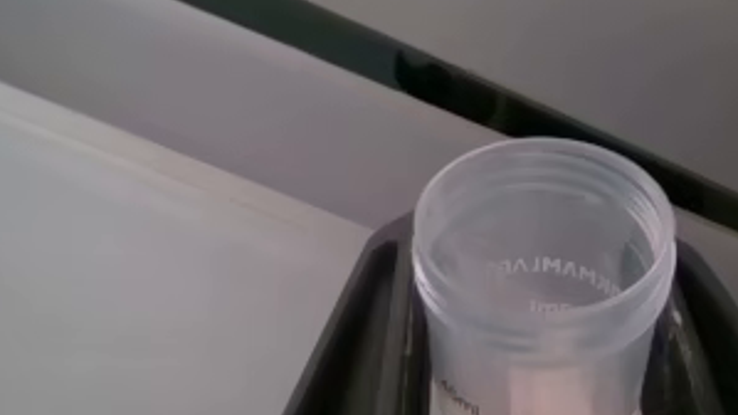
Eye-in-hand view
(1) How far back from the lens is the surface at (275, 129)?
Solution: 111.9 cm
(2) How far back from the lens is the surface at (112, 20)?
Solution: 111.2 cm
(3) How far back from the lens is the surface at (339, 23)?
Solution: 151.6 cm
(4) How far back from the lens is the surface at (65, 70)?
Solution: 114.4 cm
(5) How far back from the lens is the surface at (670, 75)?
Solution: 152.6 cm
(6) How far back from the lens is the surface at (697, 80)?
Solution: 152.7 cm
